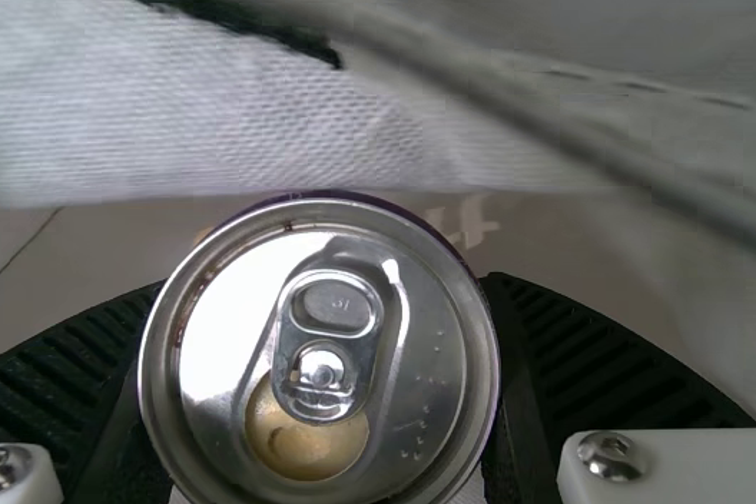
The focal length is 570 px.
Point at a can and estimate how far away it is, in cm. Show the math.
Pixel: (317, 362)
Opposite edges: (139, 372), (498, 372)
Span in the image = 498 - 139 = 359 px
Physical span ≈ 5.3 cm
Distance = focal length × physical span / span in the image = 570 × 5.3 / 359 = 8.4 cm
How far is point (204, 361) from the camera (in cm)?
8.5
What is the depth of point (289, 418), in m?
0.084
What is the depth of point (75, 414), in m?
0.078
